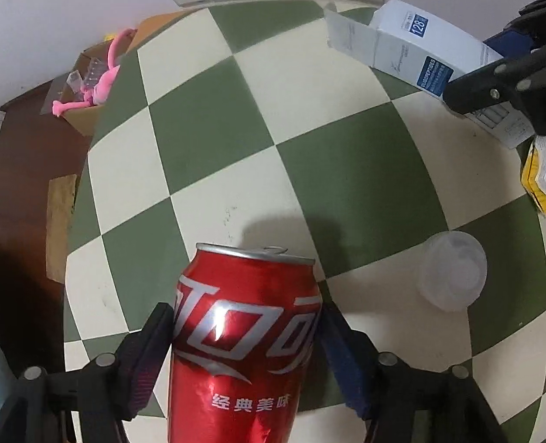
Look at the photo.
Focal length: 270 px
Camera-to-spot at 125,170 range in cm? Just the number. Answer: 18.2
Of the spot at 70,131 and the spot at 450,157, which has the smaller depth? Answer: spot at 450,157
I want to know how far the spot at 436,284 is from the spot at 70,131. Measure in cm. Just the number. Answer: 126.6
